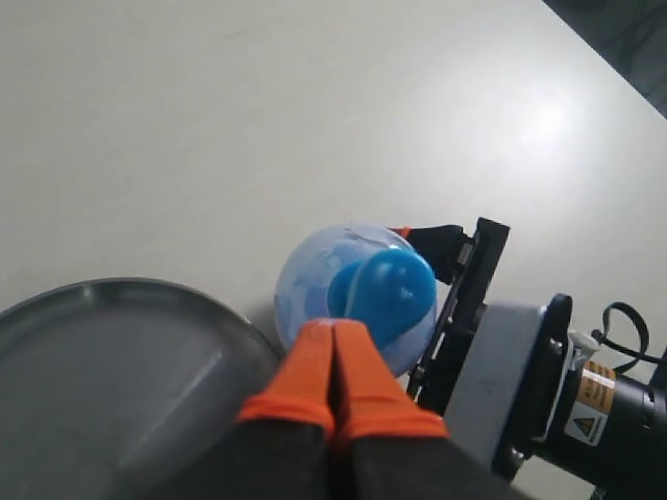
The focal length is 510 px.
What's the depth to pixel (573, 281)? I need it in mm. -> 540 millimeters.
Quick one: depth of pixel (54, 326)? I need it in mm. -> 363 millimeters.
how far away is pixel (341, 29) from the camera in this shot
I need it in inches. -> 23.3 inches.
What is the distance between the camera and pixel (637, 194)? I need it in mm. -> 634 millimeters.
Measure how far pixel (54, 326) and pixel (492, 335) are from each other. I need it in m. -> 0.297 meters.
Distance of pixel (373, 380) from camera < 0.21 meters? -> Yep.
